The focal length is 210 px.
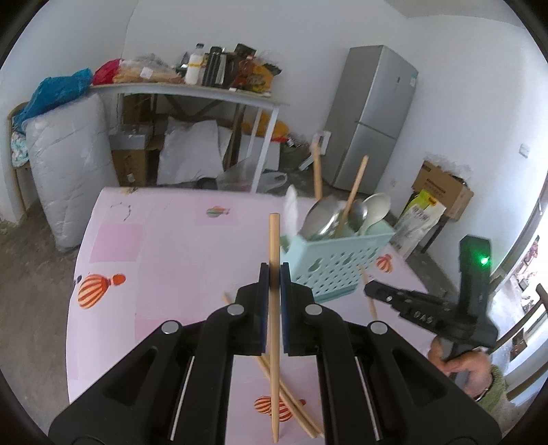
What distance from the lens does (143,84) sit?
698 mm

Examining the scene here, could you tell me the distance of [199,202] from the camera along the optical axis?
0.464 metres

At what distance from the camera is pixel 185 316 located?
24.1cm

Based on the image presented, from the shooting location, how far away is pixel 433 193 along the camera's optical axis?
4.464 ft

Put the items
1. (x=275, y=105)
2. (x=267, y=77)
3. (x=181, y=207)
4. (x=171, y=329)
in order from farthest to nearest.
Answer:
(x=267, y=77), (x=275, y=105), (x=181, y=207), (x=171, y=329)

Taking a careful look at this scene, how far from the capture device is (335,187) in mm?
2166

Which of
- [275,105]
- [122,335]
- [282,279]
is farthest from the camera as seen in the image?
[275,105]

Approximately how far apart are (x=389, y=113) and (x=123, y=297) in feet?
7.871

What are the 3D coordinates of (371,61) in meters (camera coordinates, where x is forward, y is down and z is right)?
(1.490, -1.556, 0.949)

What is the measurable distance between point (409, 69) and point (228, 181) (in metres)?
2.186

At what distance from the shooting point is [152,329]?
8.09 inches

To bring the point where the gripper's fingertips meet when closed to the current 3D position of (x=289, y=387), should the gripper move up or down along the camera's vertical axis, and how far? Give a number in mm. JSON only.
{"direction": "down", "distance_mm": 174}

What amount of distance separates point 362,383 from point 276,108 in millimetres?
1086

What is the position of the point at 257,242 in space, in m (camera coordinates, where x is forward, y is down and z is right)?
(0.413, 0.048, -0.035)

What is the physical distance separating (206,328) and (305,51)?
8.223ft

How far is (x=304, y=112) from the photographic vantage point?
7.138 ft

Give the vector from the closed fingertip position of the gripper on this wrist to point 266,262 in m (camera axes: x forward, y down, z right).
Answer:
(0.247, 0.045, -0.016)

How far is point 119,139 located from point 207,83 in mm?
644

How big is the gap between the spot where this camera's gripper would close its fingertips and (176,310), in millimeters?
197

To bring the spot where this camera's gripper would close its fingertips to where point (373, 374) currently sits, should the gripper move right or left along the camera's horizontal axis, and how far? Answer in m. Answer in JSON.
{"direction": "right", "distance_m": 0.034}

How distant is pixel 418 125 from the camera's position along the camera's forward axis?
1.722 meters

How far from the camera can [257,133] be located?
6.399 ft

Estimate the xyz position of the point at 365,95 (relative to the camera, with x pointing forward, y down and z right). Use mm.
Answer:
(1649, -1186, 868)

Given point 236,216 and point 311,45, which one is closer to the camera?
point 236,216

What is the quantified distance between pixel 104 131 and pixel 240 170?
1008 millimetres

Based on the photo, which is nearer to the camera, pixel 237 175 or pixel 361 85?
pixel 237 175

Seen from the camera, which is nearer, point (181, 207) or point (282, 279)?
point (282, 279)
